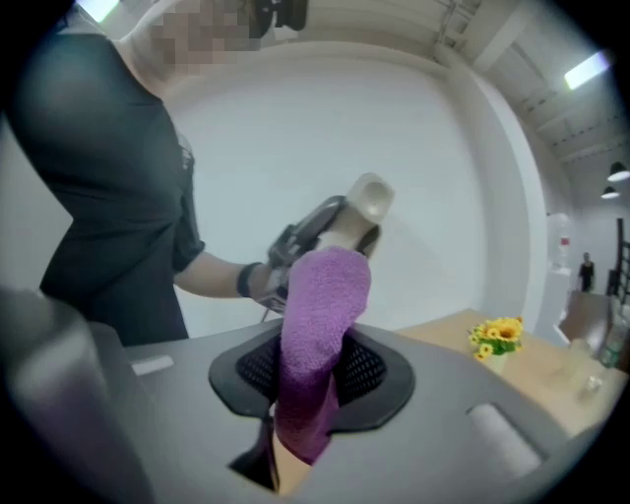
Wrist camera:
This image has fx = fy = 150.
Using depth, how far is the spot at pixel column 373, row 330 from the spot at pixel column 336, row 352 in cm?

Approximately 2.7 centimetres.

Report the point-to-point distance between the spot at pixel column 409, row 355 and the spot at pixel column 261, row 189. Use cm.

Approximately 71.1 centimetres.

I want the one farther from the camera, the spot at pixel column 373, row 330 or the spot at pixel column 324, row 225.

The spot at pixel column 324, row 225.

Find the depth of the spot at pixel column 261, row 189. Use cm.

Approximately 61.9 centimetres.

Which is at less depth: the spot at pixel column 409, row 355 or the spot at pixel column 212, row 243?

The spot at pixel column 409, row 355.

